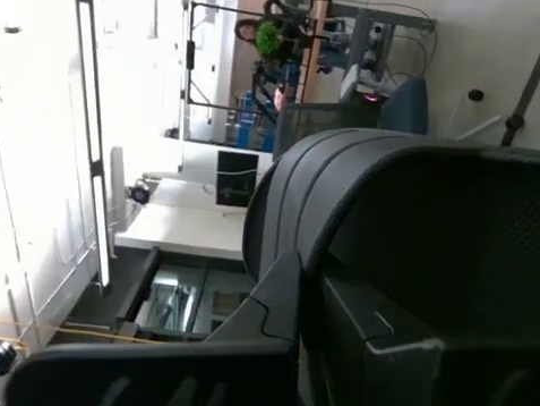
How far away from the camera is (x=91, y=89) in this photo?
8.803 feet

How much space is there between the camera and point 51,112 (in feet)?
11.396

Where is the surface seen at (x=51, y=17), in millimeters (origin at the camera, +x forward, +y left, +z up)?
(3287, 1951, 1653)

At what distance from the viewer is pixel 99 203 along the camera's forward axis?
3.125 metres

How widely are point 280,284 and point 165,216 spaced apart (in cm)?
572.6

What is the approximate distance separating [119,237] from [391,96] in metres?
4.487

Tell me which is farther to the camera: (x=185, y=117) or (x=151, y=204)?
(x=151, y=204)

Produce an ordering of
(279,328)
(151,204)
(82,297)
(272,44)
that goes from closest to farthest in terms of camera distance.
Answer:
1. (279,328)
2. (272,44)
3. (82,297)
4. (151,204)

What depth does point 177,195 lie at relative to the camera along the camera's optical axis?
218.46 inches

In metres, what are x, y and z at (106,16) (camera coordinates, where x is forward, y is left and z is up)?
(3.742, 1.657, 1.894)

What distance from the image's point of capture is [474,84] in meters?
2.106

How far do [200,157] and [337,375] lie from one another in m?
5.302

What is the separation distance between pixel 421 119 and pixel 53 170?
3425mm

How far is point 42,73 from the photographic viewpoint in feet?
10.779

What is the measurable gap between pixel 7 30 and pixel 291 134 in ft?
7.862

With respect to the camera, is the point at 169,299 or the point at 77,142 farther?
the point at 169,299

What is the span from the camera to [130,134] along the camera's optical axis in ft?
15.852

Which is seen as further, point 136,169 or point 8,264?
point 136,169

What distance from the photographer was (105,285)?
3658mm

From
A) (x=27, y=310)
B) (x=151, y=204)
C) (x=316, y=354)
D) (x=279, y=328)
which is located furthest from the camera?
(x=151, y=204)

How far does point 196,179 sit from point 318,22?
3157 mm

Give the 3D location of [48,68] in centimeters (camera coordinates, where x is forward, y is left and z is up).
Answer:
(333.8, 200.9, 121.5)

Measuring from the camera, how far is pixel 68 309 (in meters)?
4.287
